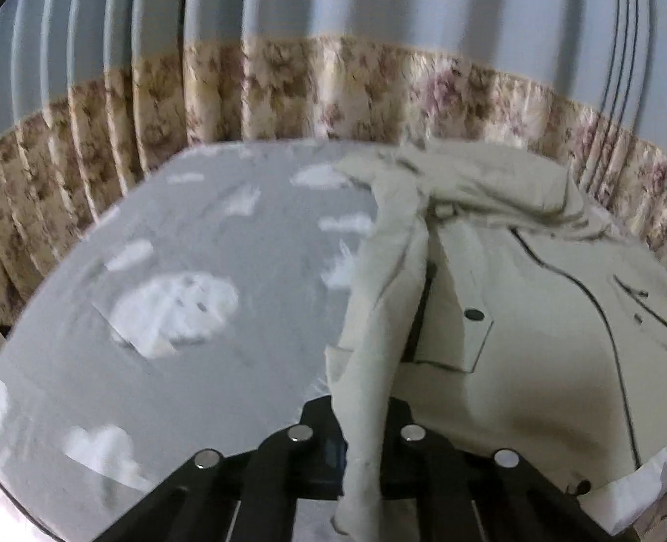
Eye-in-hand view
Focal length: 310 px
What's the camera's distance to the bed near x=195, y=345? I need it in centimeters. Estimated at 19.5 centimeters.
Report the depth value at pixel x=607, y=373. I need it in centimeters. Its depth is about 15.5 centimeters.
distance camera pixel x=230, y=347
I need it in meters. The depth is 0.196 meters.
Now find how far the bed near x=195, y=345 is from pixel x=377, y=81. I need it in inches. Straight line: 26.5 inches.
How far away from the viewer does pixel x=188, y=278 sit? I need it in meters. Estimated at 0.251 meters.
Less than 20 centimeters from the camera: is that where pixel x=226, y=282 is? No.
